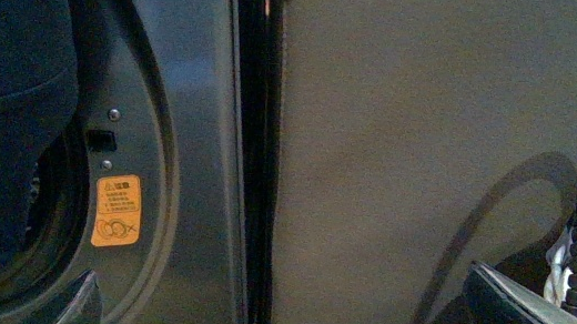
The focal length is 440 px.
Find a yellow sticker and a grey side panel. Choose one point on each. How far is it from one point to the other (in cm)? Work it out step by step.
Yellow sticker: at (117, 210), depth ~ 31.9 cm
Grey side panel: at (403, 150), depth ~ 29.6 cm
Offset in the image plane ~ 20.2 cm
Depth offset = 31.9 - 29.6 = 2.3 cm
Straight-line distance = sqrt(offset in the image plane**2 + depth offset**2) = sqrt(20.2**2 + 2.3**2) = 20.3 cm
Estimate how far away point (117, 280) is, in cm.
35.3
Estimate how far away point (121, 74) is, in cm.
26.4
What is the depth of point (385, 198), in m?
0.317
